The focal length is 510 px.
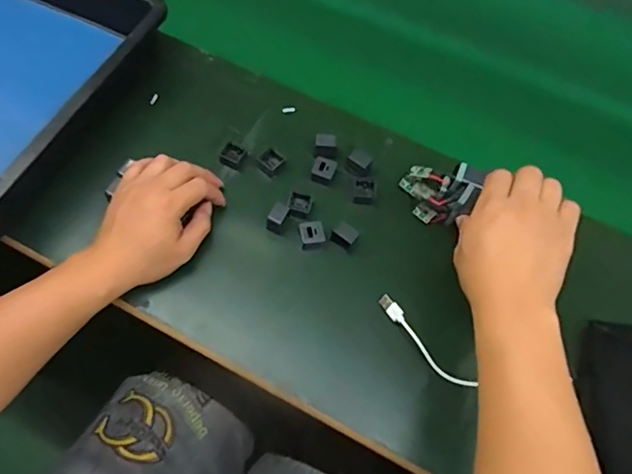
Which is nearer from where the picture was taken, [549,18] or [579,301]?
[579,301]

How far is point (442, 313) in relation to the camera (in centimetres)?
52.5

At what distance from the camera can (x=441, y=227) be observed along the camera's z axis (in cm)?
57.7

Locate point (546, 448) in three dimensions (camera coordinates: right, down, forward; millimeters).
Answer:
(145, 133, 342)

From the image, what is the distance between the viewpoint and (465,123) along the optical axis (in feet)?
3.14

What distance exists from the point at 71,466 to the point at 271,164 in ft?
1.28

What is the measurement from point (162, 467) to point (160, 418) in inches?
1.95

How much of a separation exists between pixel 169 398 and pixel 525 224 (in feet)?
1.37

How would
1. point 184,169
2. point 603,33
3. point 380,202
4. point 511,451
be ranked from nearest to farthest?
point 511,451 → point 184,169 → point 380,202 → point 603,33

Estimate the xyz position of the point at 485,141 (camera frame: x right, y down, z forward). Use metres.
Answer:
(0.307, -0.176, 0.952)

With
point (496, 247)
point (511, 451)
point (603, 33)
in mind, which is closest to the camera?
point (511, 451)

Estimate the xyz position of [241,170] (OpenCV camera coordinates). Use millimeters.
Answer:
(-87, -77, 580)

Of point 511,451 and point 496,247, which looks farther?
point 496,247

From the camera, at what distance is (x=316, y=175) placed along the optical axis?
22.75 inches

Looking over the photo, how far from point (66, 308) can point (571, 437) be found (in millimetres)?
403

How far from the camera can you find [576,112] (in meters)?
0.88

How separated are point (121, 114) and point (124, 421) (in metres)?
0.36

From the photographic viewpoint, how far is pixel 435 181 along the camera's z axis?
57.4 centimetres

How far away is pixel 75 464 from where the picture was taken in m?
0.54

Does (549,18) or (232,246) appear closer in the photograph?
(232,246)

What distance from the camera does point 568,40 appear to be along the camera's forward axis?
847 millimetres

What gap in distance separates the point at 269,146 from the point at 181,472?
37.7cm

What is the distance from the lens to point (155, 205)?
476 millimetres
